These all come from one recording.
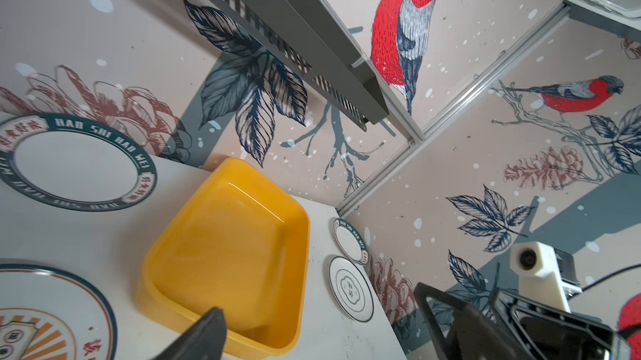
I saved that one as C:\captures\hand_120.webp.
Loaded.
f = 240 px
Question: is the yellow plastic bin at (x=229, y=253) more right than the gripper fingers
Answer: nope

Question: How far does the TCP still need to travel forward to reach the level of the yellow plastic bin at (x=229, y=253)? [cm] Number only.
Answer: 29.5

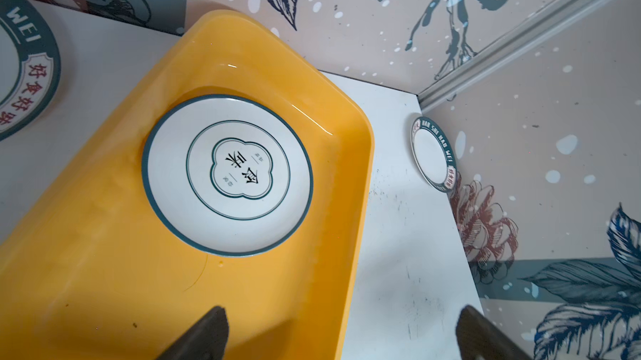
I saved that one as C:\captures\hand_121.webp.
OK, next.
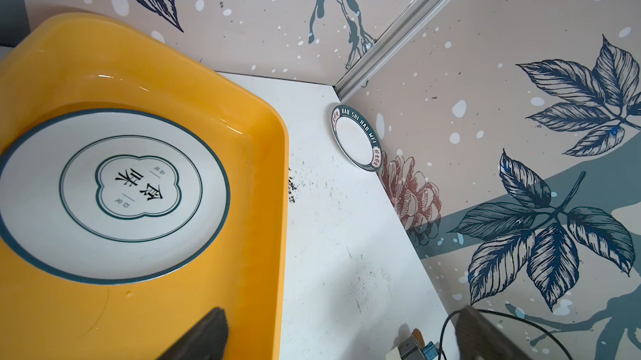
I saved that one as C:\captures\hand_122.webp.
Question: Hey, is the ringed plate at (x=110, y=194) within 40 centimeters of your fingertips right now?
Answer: yep

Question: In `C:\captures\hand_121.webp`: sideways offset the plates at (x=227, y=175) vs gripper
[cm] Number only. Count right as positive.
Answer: -12.4

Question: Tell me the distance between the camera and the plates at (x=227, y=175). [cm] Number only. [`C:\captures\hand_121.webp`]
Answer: 27.0

